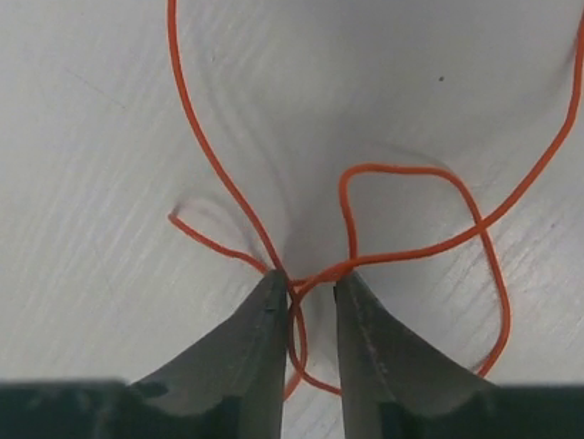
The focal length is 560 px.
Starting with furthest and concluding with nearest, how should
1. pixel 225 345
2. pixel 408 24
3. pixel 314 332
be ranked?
pixel 314 332 > pixel 408 24 > pixel 225 345

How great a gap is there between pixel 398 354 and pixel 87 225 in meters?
0.106

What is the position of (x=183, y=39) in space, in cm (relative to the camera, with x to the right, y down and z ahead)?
(-2.8, -4.6, 14.4)

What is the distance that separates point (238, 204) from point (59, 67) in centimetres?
6.0

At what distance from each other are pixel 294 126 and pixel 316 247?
33mm

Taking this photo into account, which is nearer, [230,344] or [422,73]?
[230,344]

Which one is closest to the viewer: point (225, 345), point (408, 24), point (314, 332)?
point (225, 345)

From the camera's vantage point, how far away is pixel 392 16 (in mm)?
134

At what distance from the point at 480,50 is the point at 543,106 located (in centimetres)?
2.1

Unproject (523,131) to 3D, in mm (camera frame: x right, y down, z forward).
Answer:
(58, -22, 136)

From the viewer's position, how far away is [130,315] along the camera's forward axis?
0.539ft

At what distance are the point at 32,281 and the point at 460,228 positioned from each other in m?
0.124

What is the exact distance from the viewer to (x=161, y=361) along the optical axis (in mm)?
166

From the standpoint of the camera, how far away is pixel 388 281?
0.492ft

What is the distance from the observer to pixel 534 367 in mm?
149

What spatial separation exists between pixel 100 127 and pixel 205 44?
0.037 meters

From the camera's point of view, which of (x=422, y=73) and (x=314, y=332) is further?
(x=314, y=332)

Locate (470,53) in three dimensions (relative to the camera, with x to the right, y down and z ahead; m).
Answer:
(0.044, -0.041, 0.133)

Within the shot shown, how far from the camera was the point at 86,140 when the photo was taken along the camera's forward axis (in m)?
0.154

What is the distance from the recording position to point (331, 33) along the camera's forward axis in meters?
0.138

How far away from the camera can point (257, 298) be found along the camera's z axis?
0.119 meters

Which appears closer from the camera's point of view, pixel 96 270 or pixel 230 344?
pixel 230 344

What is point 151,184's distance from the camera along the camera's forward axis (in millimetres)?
154
